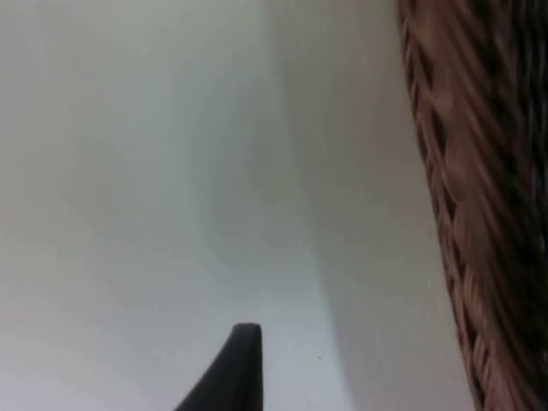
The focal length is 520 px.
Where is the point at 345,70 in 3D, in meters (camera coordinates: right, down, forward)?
(0.025, -0.052, 0.190)

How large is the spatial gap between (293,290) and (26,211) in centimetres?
9.2

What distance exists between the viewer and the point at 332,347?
0.191m

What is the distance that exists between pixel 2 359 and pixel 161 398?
0.168 feet

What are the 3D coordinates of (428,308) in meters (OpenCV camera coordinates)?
(0.057, 0.035, 0.199)

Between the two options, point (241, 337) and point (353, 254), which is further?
point (353, 254)

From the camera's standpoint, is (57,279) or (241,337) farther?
(57,279)

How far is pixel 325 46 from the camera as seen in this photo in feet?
0.618

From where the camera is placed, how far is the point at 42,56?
0.555 ft

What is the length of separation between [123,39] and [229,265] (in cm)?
8.3

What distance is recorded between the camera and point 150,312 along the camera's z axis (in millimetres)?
177

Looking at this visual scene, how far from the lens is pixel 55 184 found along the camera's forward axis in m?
0.170

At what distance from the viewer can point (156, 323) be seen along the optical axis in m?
0.177

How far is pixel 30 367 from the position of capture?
6.65 inches

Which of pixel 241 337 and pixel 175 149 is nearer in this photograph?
pixel 241 337

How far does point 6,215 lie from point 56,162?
0.023 metres

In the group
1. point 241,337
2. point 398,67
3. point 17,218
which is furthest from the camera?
point 398,67

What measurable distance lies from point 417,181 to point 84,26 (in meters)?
0.127

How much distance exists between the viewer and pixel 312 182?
0.618ft

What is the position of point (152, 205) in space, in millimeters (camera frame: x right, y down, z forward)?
(-42, -3, 176)

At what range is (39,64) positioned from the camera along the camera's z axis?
0.169 metres

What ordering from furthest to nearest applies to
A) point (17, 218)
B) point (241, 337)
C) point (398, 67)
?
point (398, 67)
point (17, 218)
point (241, 337)

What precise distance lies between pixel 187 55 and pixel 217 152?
3.4cm
